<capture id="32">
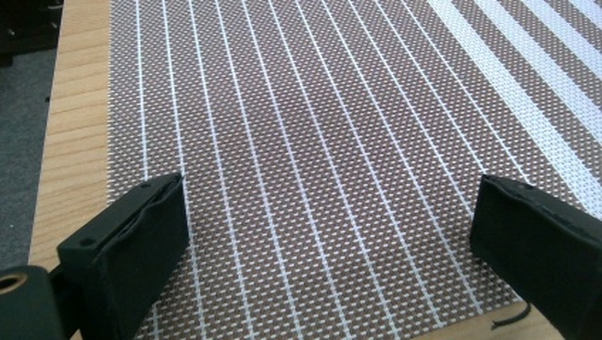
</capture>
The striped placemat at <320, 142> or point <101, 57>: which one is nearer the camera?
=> the striped placemat at <320, 142>
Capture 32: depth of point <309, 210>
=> 4.0 inches
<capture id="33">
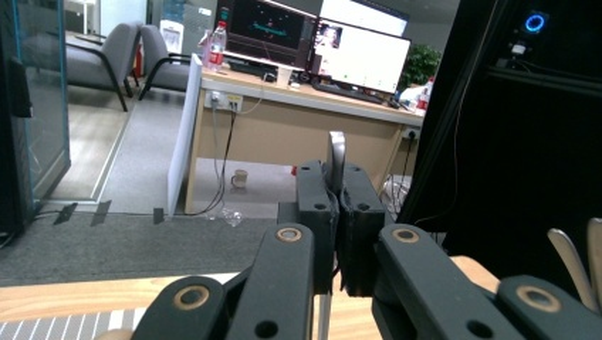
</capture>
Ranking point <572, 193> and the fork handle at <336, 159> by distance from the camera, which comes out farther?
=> point <572, 193>
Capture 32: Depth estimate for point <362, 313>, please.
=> 3.5 inches
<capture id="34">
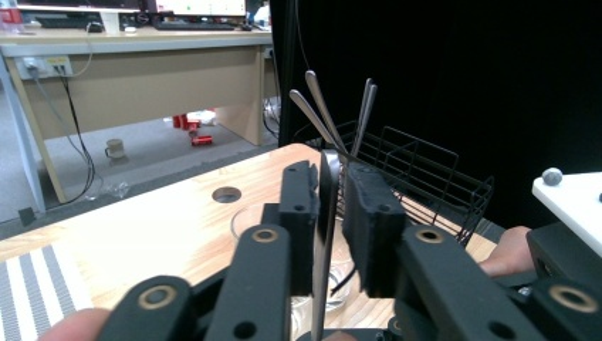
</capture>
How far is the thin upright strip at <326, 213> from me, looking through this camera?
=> 4.1 inches
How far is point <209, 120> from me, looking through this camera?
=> 96.9 inches
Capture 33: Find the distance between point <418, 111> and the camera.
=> 76.0 inches
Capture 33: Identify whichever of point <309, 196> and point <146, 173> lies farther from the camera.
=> point <146, 173>
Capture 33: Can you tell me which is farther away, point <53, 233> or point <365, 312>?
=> point <53, 233>
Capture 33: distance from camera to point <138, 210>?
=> 61.6 inches
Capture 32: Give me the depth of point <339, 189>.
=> 4.2 inches
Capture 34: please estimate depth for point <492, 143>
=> 40.5 inches
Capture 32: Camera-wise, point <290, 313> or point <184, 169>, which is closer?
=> point <290, 313>
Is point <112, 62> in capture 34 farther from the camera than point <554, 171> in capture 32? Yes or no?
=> yes
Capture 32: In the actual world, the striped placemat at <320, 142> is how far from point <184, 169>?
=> 2.0 inches
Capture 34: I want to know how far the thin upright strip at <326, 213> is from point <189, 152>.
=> 80.6 inches
